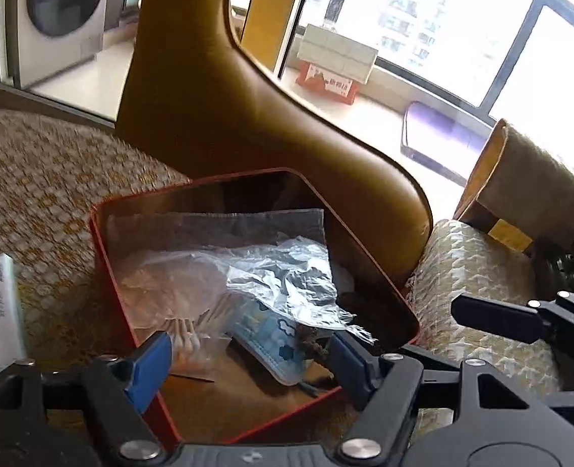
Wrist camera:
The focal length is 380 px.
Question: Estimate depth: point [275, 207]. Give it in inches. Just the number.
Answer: 13

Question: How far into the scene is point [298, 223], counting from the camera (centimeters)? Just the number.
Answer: 28

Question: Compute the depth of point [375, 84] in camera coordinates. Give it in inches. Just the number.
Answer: 81

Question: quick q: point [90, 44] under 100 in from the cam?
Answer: yes

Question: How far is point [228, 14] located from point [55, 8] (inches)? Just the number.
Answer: 49

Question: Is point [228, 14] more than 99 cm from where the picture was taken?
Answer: no

